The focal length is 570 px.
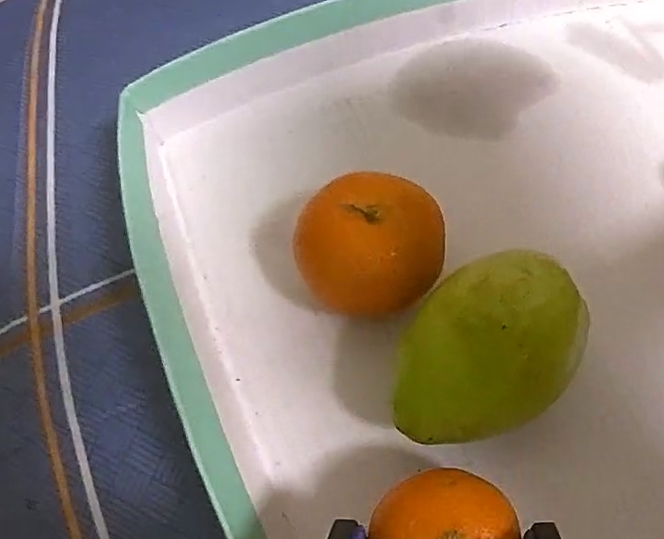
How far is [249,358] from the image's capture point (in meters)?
0.16

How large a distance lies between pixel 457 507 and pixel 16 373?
148 millimetres

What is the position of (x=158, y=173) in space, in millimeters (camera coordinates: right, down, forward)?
(-58, -33, 182)

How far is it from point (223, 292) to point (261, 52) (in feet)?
0.27

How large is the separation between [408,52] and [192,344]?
12.9 cm

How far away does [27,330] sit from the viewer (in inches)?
6.88

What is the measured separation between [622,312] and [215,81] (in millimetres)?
149

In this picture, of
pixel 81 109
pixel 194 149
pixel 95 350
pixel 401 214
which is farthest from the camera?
pixel 81 109

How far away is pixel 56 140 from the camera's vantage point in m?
0.21

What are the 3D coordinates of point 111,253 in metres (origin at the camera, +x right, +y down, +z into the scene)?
(-0.074, -0.008, 0.182)

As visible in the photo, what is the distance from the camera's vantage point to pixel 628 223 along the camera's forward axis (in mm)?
160

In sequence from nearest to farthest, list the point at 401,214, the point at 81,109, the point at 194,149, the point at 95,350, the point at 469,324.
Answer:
the point at 469,324 < the point at 401,214 < the point at 95,350 < the point at 194,149 < the point at 81,109

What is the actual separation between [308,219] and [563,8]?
150mm

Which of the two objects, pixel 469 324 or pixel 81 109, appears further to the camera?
pixel 81 109

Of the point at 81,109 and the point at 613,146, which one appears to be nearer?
the point at 613,146

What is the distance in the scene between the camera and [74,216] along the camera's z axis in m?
0.19

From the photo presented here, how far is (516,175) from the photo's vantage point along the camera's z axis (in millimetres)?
172

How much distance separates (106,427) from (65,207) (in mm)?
84

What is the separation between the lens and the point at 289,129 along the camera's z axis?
19.0 centimetres

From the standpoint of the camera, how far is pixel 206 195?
182mm

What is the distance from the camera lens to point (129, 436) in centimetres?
15.4

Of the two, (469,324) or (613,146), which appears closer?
(469,324)

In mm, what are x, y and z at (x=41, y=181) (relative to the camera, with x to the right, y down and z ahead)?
(-114, -39, 201)
